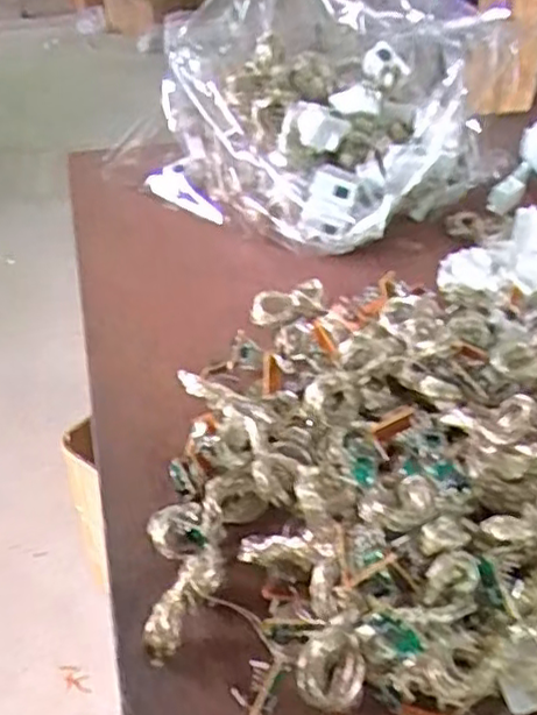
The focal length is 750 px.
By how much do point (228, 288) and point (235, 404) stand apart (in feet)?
0.469

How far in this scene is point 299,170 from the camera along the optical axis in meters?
0.439

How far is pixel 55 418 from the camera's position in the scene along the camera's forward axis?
4.352 ft

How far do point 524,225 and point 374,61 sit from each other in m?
0.139

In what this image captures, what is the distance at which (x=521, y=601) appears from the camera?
0.266 metres

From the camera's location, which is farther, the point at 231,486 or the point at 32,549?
the point at 32,549

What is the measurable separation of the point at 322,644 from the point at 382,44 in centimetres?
36.7

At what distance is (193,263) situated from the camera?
0.488m

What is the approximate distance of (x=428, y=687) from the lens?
0.252 m

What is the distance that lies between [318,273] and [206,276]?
0.072 meters

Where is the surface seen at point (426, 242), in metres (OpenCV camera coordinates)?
(0.105, -0.076, 0.503)

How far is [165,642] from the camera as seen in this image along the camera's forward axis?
263 mm

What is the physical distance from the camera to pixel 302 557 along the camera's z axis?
28.8 cm

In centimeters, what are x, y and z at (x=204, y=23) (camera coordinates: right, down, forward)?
(-3.8, -19.8, 45.1)

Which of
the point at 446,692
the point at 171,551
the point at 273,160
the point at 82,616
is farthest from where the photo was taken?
the point at 82,616

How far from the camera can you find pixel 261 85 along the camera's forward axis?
46.1 cm

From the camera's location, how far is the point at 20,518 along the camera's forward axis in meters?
1.201

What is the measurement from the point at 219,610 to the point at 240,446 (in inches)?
2.89

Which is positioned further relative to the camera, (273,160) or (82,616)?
(82,616)

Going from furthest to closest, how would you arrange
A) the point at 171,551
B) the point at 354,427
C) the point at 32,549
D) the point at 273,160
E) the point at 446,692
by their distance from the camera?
the point at 32,549 → the point at 273,160 → the point at 354,427 → the point at 171,551 → the point at 446,692

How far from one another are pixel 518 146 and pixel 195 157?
25.6 centimetres

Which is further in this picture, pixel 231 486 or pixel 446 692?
pixel 231 486

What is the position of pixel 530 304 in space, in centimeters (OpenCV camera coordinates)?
(14.4, -2.9, 41.6)
